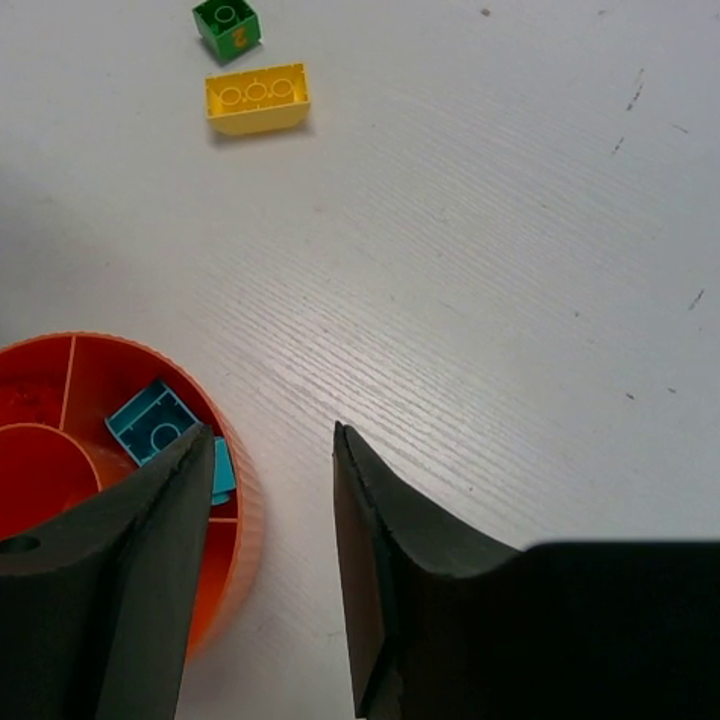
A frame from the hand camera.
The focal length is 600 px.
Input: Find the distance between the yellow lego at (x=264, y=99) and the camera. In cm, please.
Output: approximately 36.2 cm
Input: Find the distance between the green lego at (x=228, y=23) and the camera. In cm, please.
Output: approximately 38.1 cm
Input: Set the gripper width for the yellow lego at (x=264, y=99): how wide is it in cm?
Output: approximately 3.8 cm
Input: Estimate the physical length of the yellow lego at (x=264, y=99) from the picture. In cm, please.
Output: approximately 6.3 cm
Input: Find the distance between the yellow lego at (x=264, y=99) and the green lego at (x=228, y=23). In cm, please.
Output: approximately 6.6 cm
